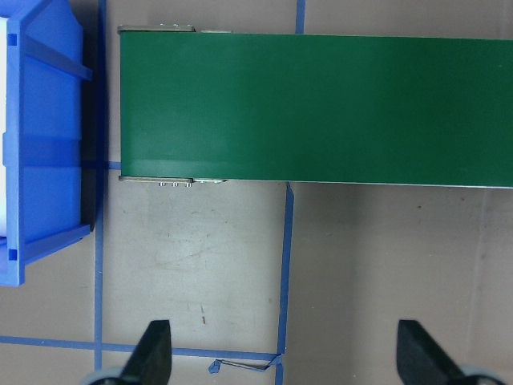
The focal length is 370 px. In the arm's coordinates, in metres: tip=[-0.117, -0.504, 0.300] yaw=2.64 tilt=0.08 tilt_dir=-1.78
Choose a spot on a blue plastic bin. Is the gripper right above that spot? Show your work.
Blue plastic bin: pixel (46, 71)
Where the gripper would land: (275, 229)
Gap right in the image ≈ -0.229 m
Gap up in the image ≈ 0.176 m
Image right, in the arm's axes = (cos(yaw), sin(yaw)) = (cos(2.64), sin(2.64)) = (-0.877, 0.481)
Image up, in the arm's axes = (-sin(yaw), cos(yaw)) = (-0.481, -0.877)
Move = gap right × image right + gap up × image up = -0.229 × (-0.877, 0.481) + 0.176 × (-0.481, -0.877) = (0.116, -0.265) m
New position = tip + move = (-0.117, -0.504) + (0.116, -0.265) = (-0.001, -0.769) m
Distance to move = √(0.116² + (-0.265)²) = 0.289 m
Lined up (within 0.02 m)? 0.289 ≥ 0.02, so no
